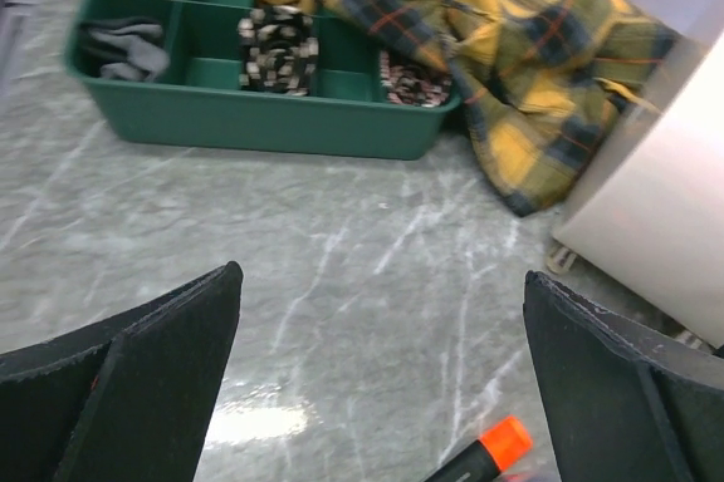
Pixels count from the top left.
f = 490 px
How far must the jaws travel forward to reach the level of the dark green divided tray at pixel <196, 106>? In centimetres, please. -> 22.8
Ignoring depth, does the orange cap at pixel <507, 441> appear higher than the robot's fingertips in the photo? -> nope
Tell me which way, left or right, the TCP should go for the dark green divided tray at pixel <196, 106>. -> left
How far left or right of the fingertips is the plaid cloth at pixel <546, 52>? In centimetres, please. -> 13.3 to the right
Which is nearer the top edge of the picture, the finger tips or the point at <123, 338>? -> the finger tips
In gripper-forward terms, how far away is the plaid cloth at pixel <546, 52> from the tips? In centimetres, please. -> 31.9
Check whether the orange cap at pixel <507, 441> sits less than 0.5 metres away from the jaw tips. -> yep
